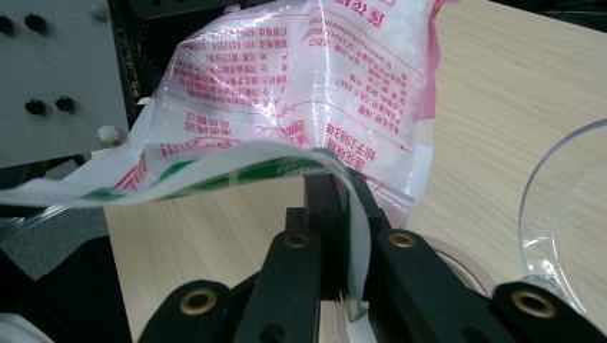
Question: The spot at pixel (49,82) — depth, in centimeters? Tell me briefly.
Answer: From the lens, the spot at pixel (49,82) is about 8.5 cm away.

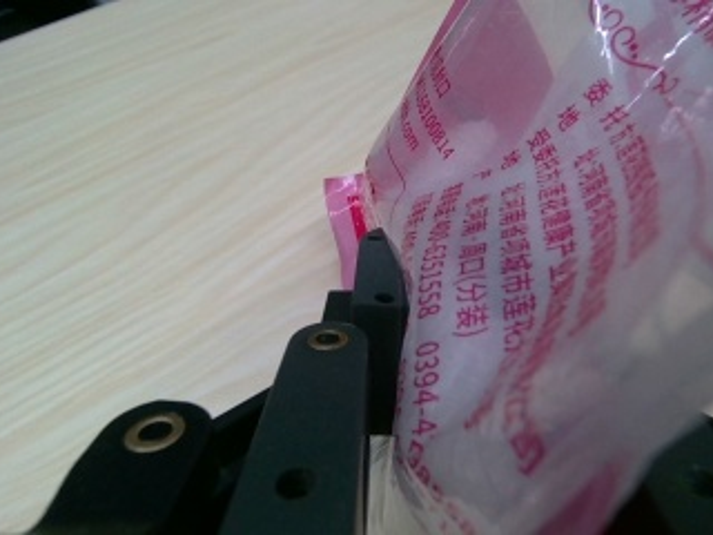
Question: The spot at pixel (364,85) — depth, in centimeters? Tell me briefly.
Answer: From the lens, the spot at pixel (364,85) is about 26.8 cm away.

